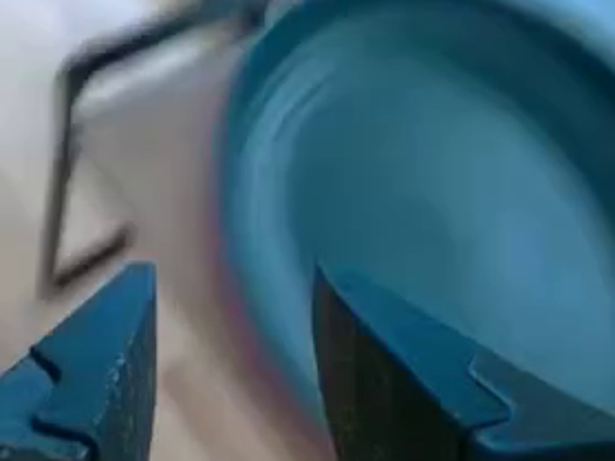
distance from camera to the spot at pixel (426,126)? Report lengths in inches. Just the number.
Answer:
12.1
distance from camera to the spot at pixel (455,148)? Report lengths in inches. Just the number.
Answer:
12.1
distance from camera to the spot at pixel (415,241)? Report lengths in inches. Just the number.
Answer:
11.3
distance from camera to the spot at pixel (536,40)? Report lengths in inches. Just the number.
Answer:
12.8
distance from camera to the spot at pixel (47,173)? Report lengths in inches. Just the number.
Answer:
14.9
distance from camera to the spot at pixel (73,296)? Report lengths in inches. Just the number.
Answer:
14.2
